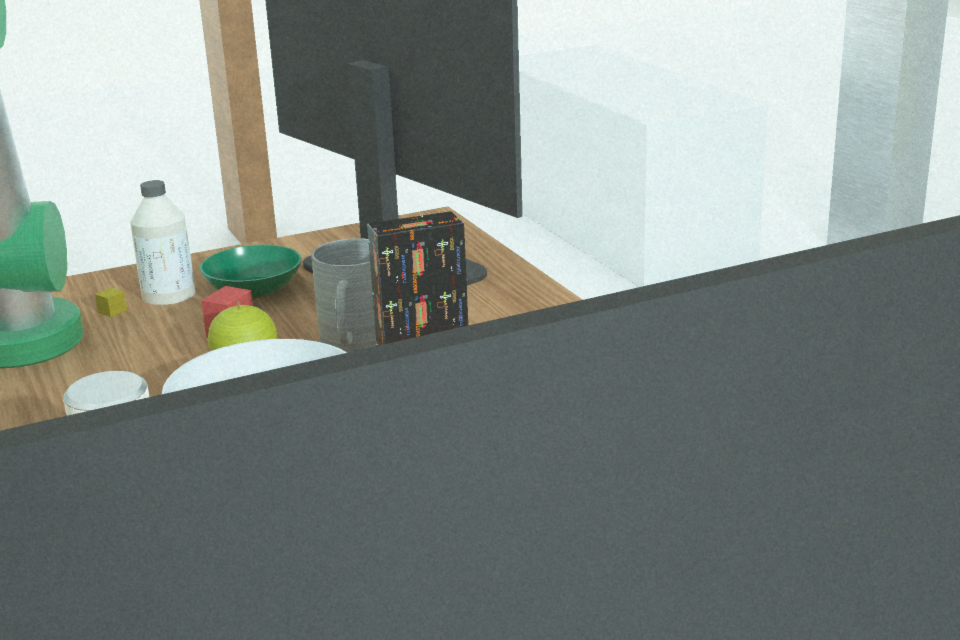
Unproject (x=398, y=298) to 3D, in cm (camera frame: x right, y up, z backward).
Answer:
(-8.1, 2.1, -123.5)

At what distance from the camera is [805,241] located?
343.1 centimetres

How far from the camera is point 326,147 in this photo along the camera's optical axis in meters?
1.69

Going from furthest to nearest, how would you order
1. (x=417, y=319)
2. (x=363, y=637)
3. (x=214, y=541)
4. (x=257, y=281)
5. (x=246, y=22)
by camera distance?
(x=246, y=22) > (x=257, y=281) > (x=417, y=319) > (x=363, y=637) > (x=214, y=541)

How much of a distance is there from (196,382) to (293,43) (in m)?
0.59

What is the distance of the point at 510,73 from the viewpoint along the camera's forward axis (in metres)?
1.35

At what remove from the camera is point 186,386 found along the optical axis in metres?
1.28

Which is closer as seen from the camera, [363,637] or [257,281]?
[363,637]

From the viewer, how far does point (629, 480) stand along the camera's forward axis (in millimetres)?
760

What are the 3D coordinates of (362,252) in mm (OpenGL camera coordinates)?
(-138, 79, -1456)

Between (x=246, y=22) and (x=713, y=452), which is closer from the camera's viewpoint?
(x=713, y=452)

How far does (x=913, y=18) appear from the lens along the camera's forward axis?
2.96 meters

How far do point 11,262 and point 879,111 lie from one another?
2331 millimetres

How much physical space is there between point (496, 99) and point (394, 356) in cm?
76.9

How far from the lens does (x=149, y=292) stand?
62.16 inches

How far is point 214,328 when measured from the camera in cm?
136.9

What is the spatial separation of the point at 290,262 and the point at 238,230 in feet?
6.51
